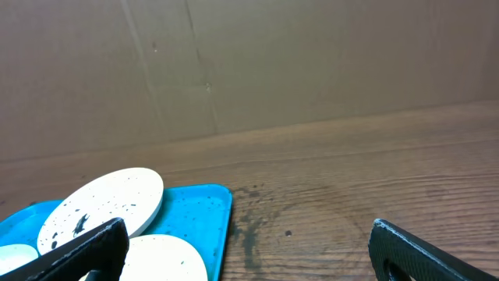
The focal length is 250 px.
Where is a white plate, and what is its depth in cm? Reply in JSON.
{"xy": [123, 195], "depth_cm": 43.7}
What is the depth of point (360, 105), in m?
0.585
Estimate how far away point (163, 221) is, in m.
0.382
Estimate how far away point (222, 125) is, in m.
0.643
